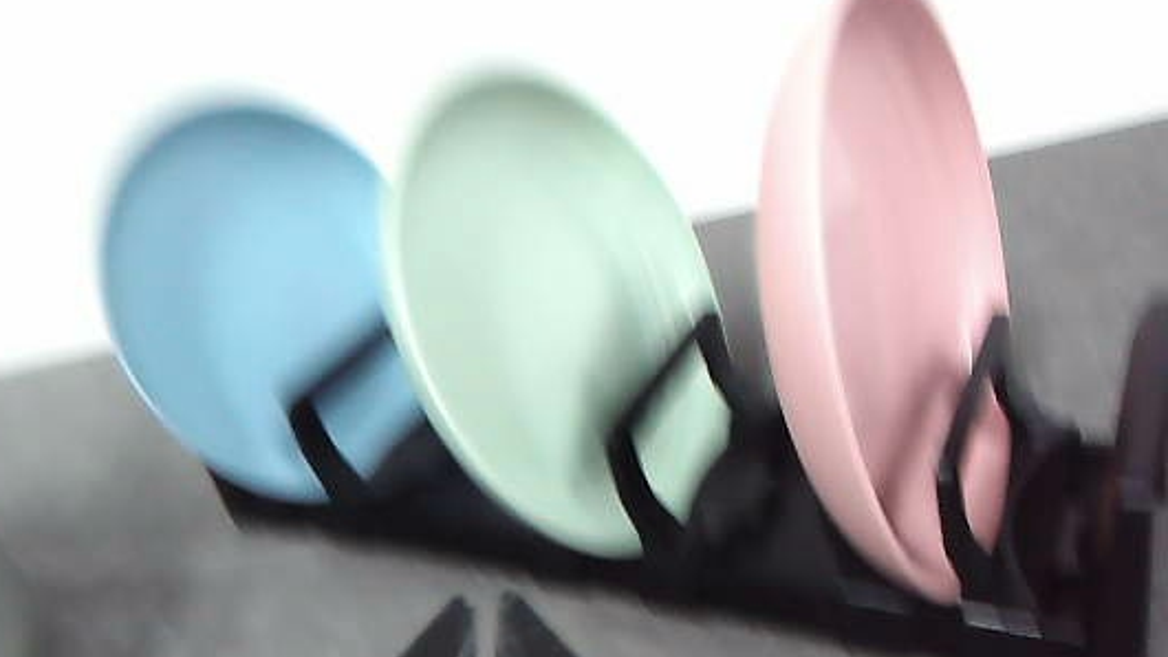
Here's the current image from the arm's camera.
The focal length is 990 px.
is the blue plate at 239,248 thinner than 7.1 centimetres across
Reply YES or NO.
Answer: NO
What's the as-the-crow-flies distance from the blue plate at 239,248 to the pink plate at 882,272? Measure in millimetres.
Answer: 301 millimetres
